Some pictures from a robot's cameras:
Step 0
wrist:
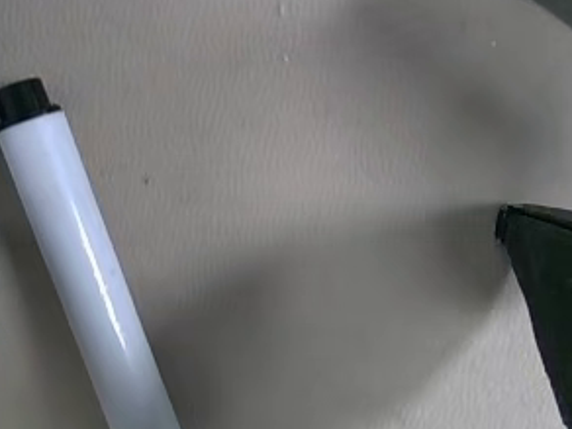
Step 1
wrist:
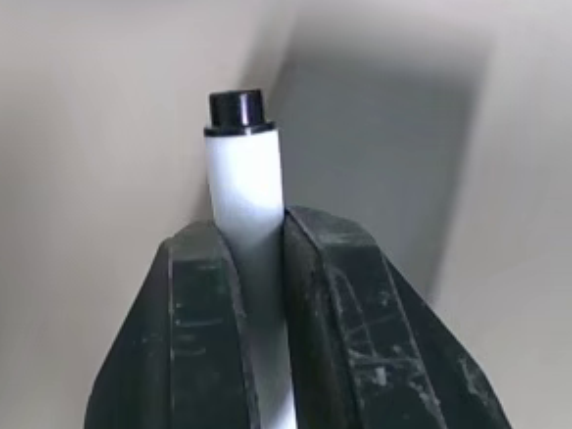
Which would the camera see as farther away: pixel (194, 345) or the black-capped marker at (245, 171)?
The black-capped marker at (245, 171), by depth.

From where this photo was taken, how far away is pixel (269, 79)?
Looks like 25 centimeters.

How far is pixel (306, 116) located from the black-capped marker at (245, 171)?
Looks like 16 centimeters.

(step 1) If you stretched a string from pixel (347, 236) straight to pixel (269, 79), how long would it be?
About 17 centimeters.

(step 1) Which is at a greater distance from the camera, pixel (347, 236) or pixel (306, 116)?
Pixel (306, 116) is further away.

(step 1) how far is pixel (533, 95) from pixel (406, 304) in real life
Around 22 centimeters.

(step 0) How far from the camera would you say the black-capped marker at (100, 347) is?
11 centimeters.

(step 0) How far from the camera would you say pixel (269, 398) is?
It's roughly 11 centimeters from the lens.

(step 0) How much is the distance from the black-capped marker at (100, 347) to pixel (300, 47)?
About 5 centimeters apart.

